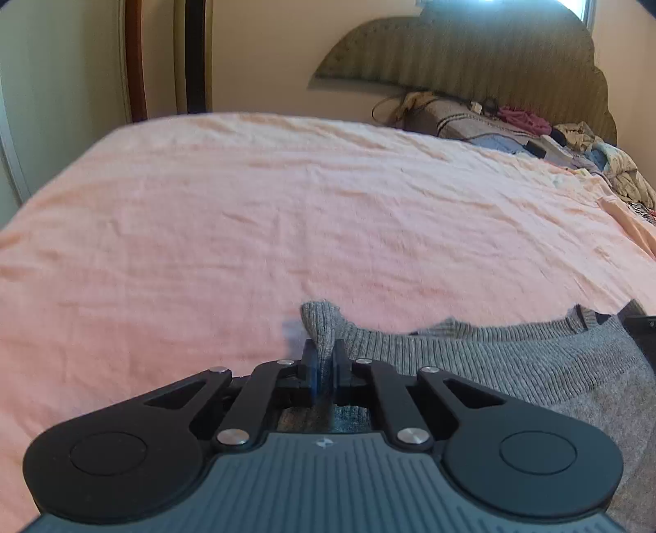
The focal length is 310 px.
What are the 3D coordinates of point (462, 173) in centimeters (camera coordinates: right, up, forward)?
(19.1, 13.8, 37.9)

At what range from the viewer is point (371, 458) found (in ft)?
0.17

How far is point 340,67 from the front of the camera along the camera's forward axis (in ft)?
3.17

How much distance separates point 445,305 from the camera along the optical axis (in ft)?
0.67

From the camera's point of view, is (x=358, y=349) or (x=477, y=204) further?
(x=477, y=204)

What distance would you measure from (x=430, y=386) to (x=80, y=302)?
21.5 centimetres

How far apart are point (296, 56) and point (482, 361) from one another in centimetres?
115.8

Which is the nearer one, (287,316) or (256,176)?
(287,316)

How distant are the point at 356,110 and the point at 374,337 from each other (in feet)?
3.81

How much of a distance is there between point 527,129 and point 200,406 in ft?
4.60

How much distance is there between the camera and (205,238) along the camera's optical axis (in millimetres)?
224

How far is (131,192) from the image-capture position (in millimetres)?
260

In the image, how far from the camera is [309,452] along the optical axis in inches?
2.17

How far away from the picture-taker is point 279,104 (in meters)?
1.05

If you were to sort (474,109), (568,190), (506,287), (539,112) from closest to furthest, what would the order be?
(506,287), (568,190), (474,109), (539,112)

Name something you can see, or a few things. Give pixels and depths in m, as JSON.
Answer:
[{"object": "bed", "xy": [286, 204], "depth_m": 0.269}, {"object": "grey sweater", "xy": [512, 361], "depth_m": 0.156}]

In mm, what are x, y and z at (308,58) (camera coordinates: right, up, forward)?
(-57, 794, 931)

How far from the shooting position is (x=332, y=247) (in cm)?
23.4
